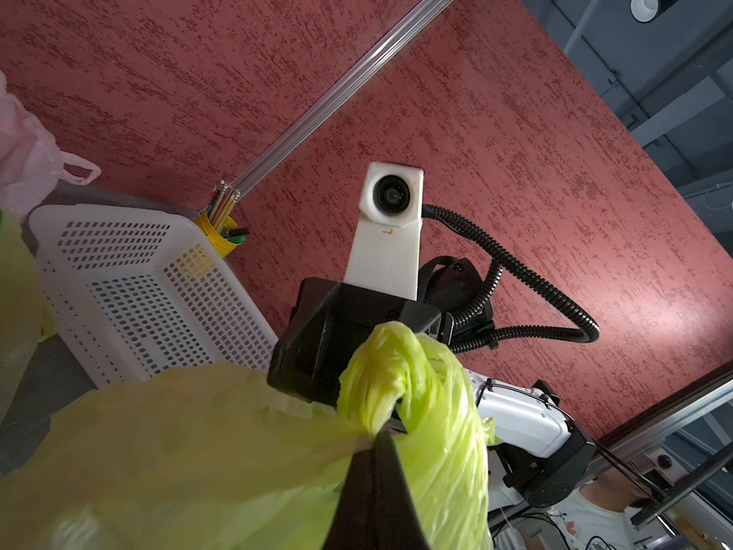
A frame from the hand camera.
Q1. does the camera sit more than 0.3 m from the point at (320, 66)
A1. Yep.

Q2. What distance is the point at (283, 273) from the camera at, in m? Reply in plain English.
A2. About 0.858 m from the camera.

Q3. How long would a straight line from the point at (320, 66) to the point at (356, 291) be, in m? Reply in plain English.
A3. About 0.695 m, straight-line.

